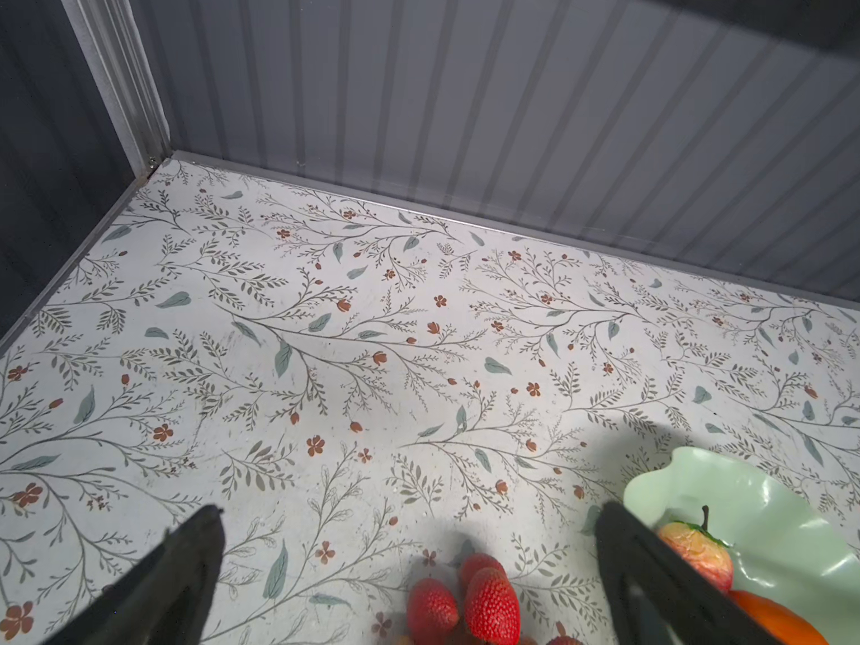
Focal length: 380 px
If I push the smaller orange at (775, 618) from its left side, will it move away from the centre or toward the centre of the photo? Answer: Away from the centre
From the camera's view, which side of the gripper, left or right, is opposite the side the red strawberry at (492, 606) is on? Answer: Left
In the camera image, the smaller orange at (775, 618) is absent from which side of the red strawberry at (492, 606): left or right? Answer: Left
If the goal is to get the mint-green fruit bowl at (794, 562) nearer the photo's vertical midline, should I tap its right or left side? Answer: Right
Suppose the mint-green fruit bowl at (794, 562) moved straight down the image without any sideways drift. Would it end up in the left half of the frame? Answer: No
